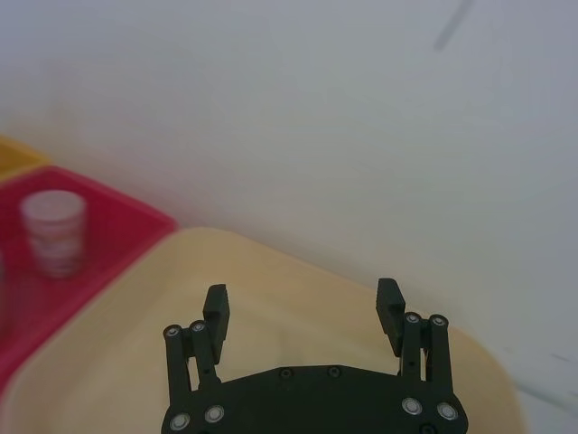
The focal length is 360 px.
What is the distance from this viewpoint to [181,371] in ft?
0.416

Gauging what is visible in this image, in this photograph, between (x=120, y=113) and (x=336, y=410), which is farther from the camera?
(x=120, y=113)

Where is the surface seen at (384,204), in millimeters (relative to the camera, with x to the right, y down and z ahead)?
(93, -12, 352)

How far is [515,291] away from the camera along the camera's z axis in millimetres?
341

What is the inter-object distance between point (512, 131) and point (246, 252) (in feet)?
0.865

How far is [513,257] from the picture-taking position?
325mm

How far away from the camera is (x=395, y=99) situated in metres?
0.301

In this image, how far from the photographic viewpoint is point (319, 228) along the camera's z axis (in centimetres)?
39.3

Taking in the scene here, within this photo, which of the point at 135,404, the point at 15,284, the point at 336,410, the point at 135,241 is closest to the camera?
the point at 336,410

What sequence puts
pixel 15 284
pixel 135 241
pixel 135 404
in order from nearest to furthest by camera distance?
1. pixel 135 404
2. pixel 15 284
3. pixel 135 241

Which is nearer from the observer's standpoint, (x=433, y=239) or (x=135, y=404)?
(x=135, y=404)

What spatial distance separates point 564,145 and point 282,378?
11.09 inches

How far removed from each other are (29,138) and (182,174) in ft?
0.791

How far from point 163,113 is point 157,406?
0.292 meters

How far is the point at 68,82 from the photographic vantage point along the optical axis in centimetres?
41.5

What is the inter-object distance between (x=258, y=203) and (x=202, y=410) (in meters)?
0.315

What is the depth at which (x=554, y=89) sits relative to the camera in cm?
25.2

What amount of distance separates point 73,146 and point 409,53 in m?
0.420

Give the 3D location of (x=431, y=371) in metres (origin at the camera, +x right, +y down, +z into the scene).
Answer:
(0.051, 0.056, 0.128)

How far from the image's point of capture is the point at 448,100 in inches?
11.19

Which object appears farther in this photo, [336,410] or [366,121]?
[366,121]

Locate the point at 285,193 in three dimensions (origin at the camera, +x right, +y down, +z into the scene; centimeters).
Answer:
(-0.5, -2.6, 38.8)

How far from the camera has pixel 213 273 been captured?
15.60 inches
